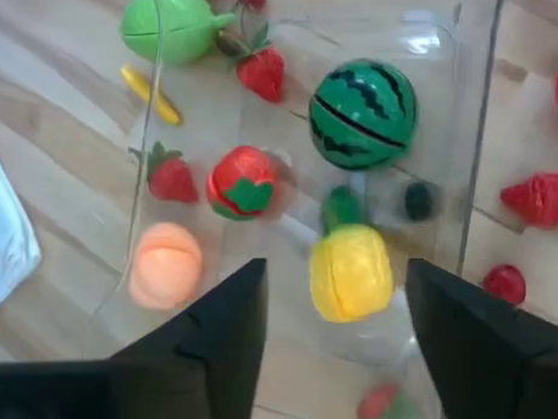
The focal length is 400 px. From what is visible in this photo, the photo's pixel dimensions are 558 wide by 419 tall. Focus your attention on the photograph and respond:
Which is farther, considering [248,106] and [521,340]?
[248,106]

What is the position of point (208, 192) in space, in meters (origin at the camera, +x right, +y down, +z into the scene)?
(-0.044, -0.011, 0.253)

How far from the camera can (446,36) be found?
0.242m

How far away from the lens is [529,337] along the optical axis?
6.1 cm

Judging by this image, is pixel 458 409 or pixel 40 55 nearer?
pixel 458 409

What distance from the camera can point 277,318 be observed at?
277mm

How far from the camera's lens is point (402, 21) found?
252mm

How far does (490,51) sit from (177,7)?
0.204 meters

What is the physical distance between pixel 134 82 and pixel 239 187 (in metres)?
0.144

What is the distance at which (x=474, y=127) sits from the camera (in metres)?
0.234

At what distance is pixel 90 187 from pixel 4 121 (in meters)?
0.122

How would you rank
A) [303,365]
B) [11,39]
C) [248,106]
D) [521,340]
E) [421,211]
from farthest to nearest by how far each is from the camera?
[11,39] → [248,106] → [303,365] → [421,211] → [521,340]

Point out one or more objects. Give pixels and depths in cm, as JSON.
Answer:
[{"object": "watermelon", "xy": [363, 114], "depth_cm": 19.7}, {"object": "yellow fruit", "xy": [351, 273], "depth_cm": 21.3}, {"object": "tupperware", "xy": [476, 123], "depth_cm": 23.4}]

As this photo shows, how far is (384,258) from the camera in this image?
21.2 centimetres

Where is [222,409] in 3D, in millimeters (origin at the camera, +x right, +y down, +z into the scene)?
(-9, 33, 66)

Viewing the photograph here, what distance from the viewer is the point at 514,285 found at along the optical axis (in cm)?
20.9

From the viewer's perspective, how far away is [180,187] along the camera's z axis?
288mm

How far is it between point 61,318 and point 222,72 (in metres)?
0.246
